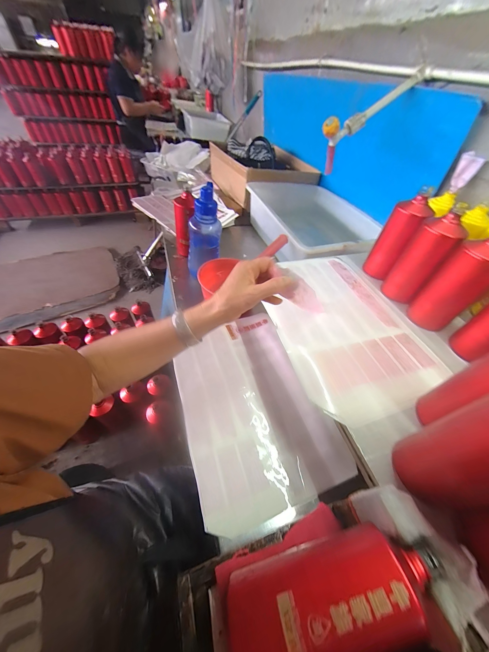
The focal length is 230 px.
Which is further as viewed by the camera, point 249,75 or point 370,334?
point 249,75

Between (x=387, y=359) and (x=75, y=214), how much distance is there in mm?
2615

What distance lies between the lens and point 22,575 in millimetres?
166

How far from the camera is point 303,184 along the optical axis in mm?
1067

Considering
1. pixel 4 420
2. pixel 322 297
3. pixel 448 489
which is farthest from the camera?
pixel 322 297

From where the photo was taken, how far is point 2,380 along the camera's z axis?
0.200 metres

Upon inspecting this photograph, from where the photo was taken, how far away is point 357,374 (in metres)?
0.394

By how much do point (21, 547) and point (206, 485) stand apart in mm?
230

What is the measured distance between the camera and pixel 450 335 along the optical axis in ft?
1.583

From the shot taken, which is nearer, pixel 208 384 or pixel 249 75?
pixel 208 384

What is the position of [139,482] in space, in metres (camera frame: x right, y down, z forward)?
(-0.196, 0.292, 0.429)

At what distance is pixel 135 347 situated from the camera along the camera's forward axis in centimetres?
32.0

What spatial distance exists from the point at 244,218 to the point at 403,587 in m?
1.154

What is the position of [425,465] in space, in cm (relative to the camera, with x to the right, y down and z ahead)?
(22.2, 17.2, 28.2)

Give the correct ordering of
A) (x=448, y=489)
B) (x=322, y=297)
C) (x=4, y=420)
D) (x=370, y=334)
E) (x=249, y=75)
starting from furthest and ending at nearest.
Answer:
(x=249, y=75) > (x=322, y=297) > (x=370, y=334) > (x=448, y=489) > (x=4, y=420)

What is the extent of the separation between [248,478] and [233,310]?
0.277m

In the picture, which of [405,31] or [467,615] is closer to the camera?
[467,615]

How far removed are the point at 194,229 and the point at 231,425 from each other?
1.611ft

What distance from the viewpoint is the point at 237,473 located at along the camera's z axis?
14.79 inches

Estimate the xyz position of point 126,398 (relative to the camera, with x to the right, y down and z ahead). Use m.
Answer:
(-0.405, 0.250, 0.789)

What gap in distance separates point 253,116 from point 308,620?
202.6cm

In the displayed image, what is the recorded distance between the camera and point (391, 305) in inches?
21.06

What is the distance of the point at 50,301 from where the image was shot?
150.2cm
